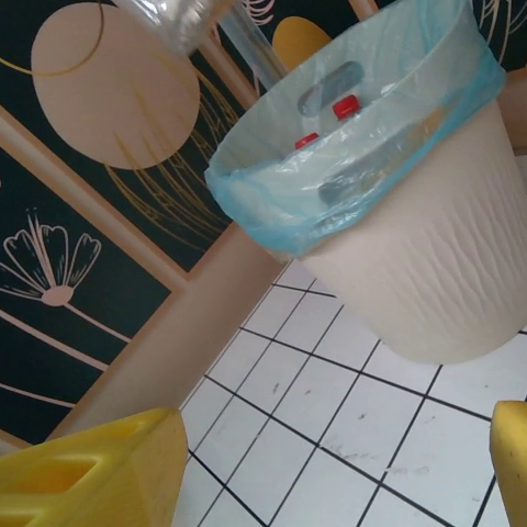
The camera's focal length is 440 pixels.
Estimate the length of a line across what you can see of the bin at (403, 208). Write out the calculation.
Real span ≈ 37.6 cm
Opposite edges: (310, 59), (517, 331)
Apparent span = sqrt((517 - 310)^2 + (331 - 59)^2) = 342 px
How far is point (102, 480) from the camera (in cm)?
6.3
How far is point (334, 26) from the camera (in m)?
0.706
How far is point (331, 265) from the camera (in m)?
0.377
